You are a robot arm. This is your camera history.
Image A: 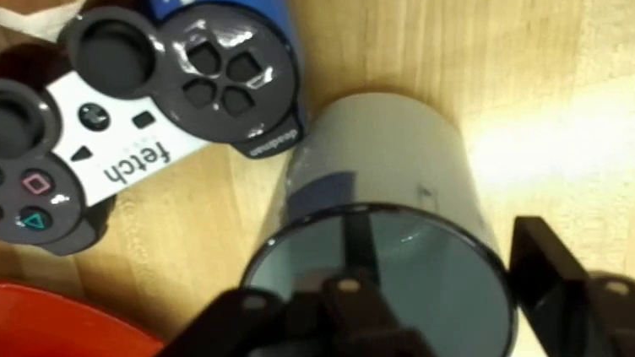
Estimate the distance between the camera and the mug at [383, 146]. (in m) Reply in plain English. Around 0.184 meters.
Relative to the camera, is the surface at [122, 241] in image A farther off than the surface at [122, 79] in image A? Yes.
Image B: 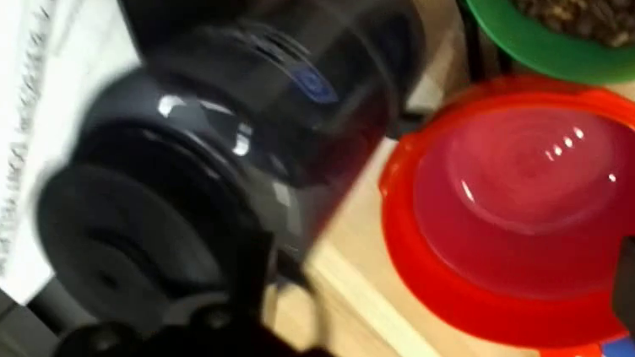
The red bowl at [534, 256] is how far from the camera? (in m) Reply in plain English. Around 0.343 meters.
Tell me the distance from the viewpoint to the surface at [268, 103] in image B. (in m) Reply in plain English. Depth: 0.196 meters.
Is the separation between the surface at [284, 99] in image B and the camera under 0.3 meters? Yes.
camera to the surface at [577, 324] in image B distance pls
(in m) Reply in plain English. About 0.308 meters.
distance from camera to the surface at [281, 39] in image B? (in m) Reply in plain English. Its depth is about 0.224 meters.
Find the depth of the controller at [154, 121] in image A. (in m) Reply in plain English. Close to 0.203 meters.
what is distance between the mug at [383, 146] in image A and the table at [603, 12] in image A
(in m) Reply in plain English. Looks like 0.096 meters.
